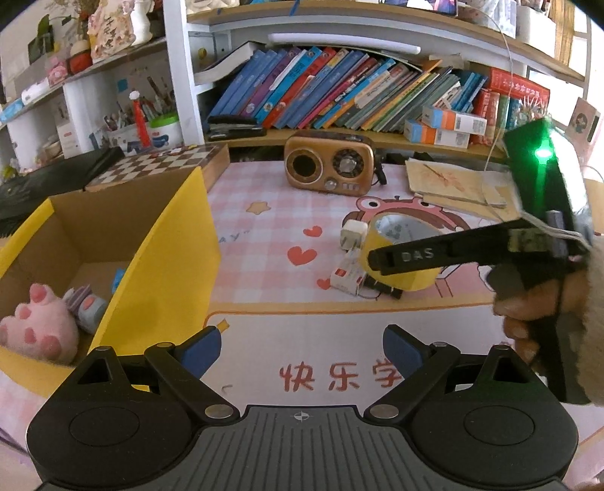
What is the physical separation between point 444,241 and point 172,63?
0.560 meters

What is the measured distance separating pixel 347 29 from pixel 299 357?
67.9 cm

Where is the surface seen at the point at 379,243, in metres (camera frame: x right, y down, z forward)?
(0.068, -0.016, 0.245)

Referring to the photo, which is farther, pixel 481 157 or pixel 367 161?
pixel 481 157

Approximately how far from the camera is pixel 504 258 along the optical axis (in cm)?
13.5

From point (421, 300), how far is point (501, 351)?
0.202m

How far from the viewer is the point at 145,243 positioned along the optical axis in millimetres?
160

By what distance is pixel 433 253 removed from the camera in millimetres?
168

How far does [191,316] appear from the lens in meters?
0.224

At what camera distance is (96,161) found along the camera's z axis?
1.663 ft

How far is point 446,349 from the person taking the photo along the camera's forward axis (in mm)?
88

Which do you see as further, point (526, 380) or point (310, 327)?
point (310, 327)

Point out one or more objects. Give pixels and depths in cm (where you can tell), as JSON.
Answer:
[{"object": "white plug", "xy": [353, 234], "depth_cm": 32.3}, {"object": "pink plush", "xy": [38, 329]}, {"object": "open yellow cardboard box", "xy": [170, 264], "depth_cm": 19.2}, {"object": "tape roll", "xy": [413, 283], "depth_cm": 25.1}, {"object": "small red-and-white box", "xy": [347, 276], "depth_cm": 27.9}]

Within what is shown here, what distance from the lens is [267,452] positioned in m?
0.047

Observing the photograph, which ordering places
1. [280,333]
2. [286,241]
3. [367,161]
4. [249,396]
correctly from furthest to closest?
[367,161]
[286,241]
[280,333]
[249,396]

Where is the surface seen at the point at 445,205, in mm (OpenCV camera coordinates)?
(226, -89, 401)

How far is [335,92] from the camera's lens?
52.1 centimetres

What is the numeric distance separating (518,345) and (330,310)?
0.173 metres
